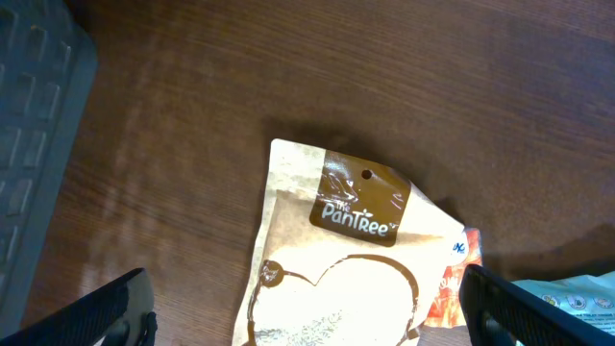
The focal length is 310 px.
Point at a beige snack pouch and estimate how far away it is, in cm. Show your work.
Pixel: (351, 258)
Edge pixels: (255, 242), (440, 279)
Size in pixels = sqrt((440 - 255)^2 + (279 - 242)^2) = 189 px
True size: about 15.1 cm
Distance = focal length * true size / size in pixels = 310 * 15.1 / 189 = 24.8 cm
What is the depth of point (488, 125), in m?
0.270
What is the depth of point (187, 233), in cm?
27.4
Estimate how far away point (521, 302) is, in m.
0.072
